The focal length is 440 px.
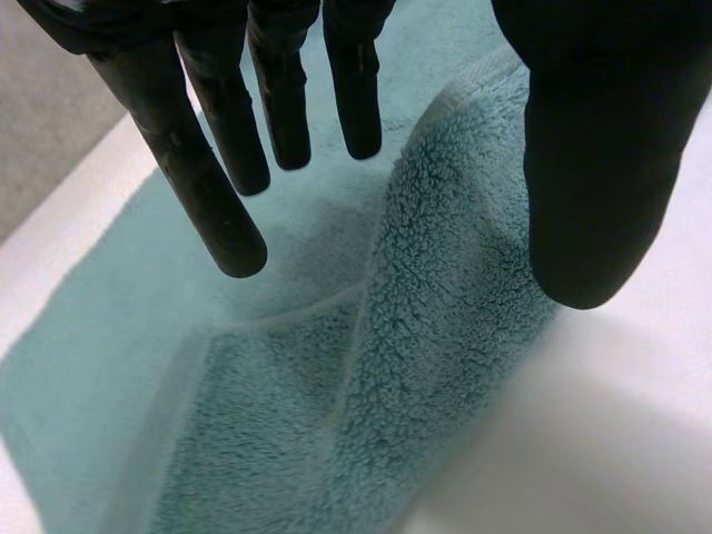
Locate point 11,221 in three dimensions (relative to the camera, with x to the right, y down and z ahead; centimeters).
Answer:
(-43.0, -6.1, 53.8)

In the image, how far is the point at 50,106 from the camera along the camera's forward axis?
531mm

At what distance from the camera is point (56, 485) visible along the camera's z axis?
0.708ft

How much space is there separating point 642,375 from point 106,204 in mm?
456

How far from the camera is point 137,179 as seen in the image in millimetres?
420

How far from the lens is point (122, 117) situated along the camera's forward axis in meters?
0.583

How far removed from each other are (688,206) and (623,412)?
0.270 feet

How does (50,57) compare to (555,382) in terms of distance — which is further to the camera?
(50,57)

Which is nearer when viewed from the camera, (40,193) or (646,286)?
(646,286)

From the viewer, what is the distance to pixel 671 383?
127 millimetres

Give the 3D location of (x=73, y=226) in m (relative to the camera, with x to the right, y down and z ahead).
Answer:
(-0.286, -0.045, 0.437)

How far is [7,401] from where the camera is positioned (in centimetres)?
28.6

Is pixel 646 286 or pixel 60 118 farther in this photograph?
pixel 60 118

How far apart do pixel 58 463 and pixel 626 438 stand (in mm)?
257

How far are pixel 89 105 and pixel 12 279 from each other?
9.90 inches

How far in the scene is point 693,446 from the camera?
11.7 centimetres

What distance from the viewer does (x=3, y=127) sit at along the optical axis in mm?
508

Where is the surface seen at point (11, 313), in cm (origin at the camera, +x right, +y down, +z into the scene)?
(-30.9, 3.8, 38.7)

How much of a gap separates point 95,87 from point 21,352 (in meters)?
0.388

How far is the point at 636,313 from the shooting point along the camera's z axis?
140 millimetres
